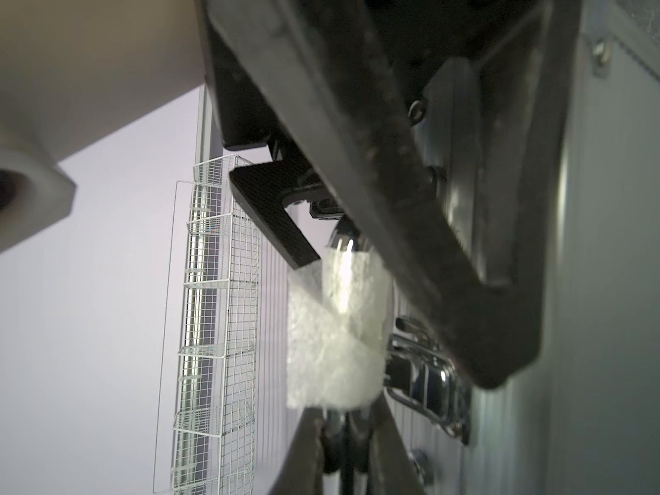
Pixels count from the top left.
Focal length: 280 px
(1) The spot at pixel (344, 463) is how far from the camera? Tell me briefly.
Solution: Depth: 64 mm.
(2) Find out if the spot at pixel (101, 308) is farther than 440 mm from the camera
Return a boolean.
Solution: true
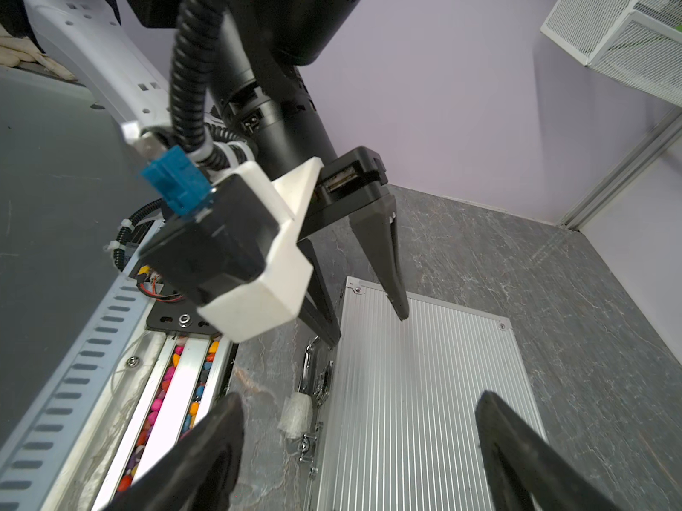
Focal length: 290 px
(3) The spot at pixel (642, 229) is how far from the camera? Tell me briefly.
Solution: Depth: 556 mm.
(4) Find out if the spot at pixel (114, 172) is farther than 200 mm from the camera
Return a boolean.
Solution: true
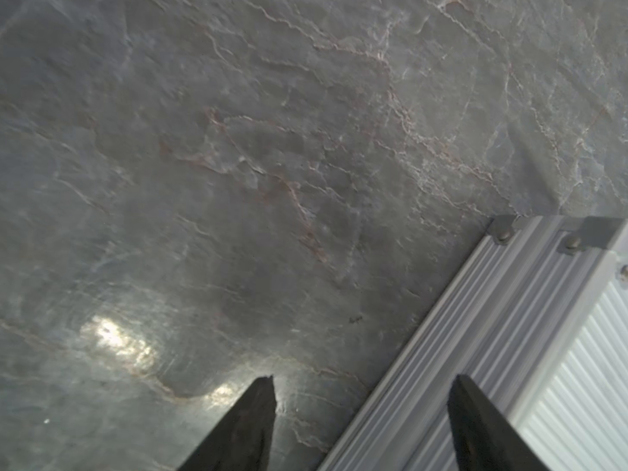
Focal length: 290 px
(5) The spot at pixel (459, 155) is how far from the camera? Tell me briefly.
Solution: Depth: 145 mm.
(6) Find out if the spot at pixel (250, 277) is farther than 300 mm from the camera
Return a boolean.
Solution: false
